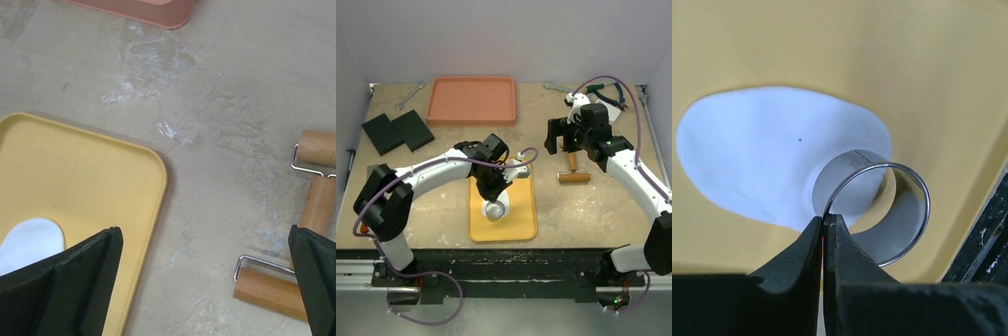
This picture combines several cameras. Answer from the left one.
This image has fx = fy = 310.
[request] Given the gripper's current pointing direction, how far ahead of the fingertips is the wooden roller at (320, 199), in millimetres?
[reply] 86 millimetres
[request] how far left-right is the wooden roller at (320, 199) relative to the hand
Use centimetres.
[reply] 10.1 centimetres to the right
